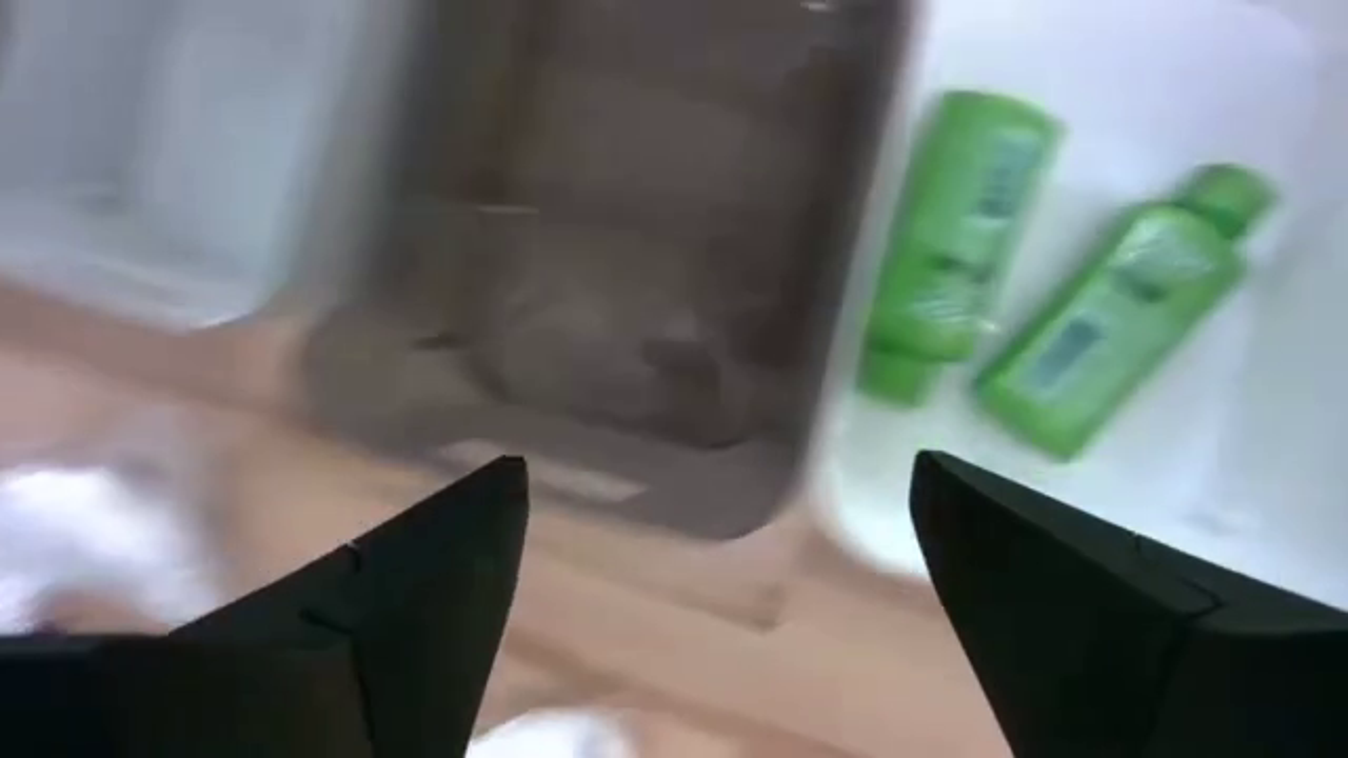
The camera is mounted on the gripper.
Determine the physical width of the green bottle at column 1117, row 323. Use m. Round it.
Answer: 0.03m
Along the viewing direction, how far away is the green bottle at column 1117, row 323? Use m. Round it.
Answer: 0.20m
What's the camera's distance to the white bin at column 1186, row 83? Use m. Round it.
Answer: 0.22m
Determine the length of the green bottle at column 1117, row 323. Use m. Round it.
Answer: 0.10m
